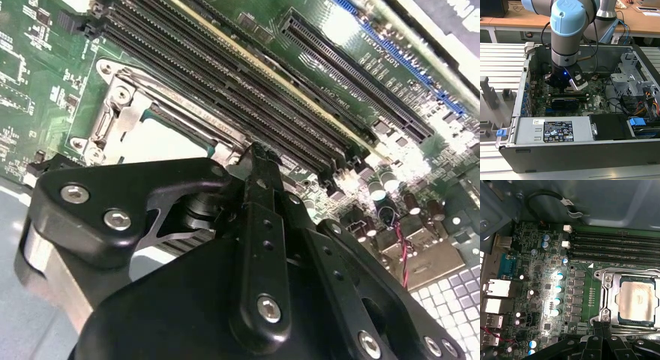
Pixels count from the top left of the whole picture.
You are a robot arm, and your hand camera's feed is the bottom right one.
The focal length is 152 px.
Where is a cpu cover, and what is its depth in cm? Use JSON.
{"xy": [609, 299], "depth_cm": 17.4}
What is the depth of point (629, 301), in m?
0.172
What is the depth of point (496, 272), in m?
0.168
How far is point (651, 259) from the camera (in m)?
0.187
